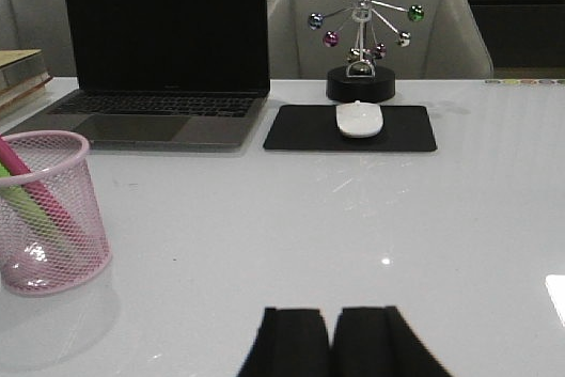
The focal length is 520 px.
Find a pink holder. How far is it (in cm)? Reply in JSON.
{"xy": [44, 231], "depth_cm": 37.7}
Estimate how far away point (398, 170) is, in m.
0.575
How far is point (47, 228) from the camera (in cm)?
37.8
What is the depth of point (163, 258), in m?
0.436
